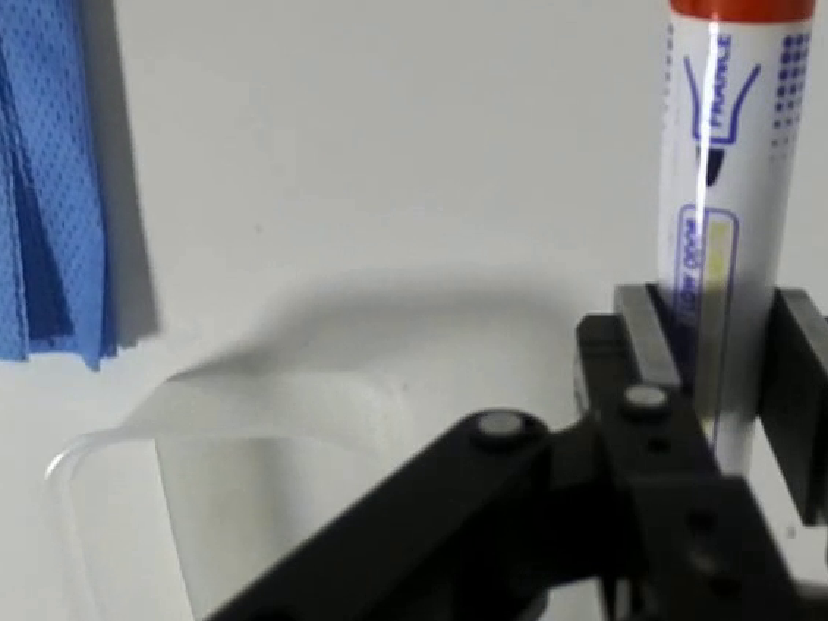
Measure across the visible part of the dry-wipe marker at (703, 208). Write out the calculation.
Physical size ≈ 1.8 cm
Opposite edges: (659, 203), (784, 219)
Size in pixels = √((784 − 659)² + (219 − 203)²) = 126 px
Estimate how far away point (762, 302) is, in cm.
15.6
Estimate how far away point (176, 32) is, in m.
0.32
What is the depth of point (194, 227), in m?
0.34
